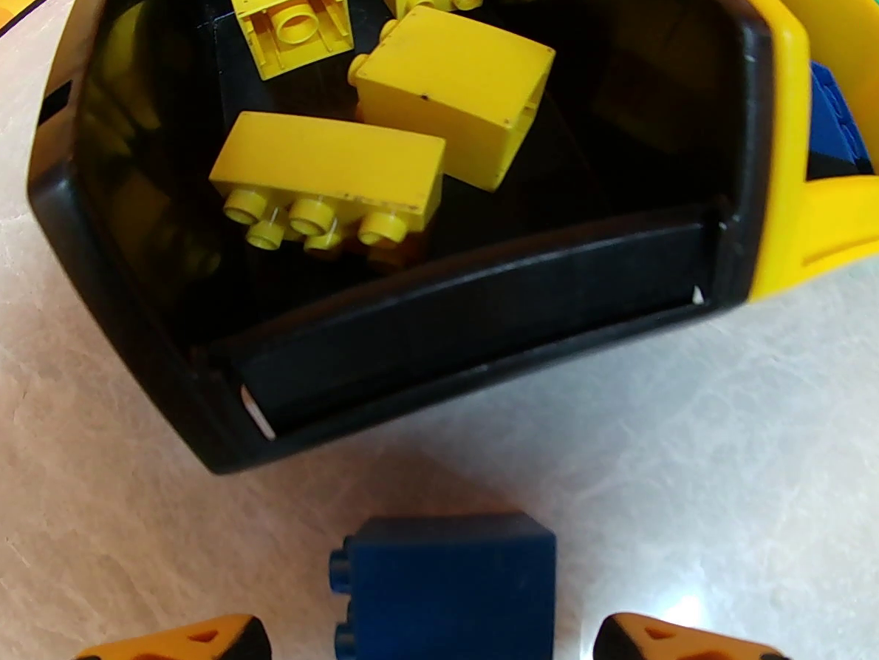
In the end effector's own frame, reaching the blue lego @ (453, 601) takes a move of 0.4 inches to the right, 0.4 inches up and 0.1 inches back.
